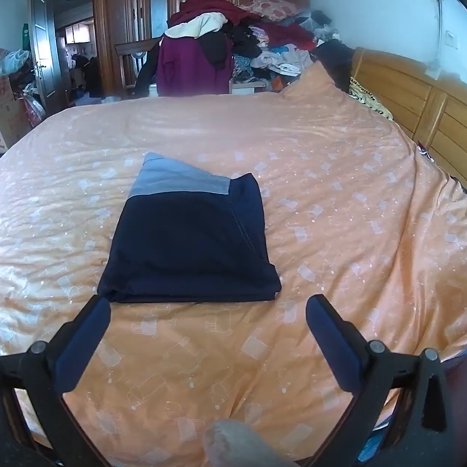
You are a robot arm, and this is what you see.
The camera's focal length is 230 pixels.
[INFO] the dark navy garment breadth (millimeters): 252
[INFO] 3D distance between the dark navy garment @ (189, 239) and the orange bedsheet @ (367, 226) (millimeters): 373
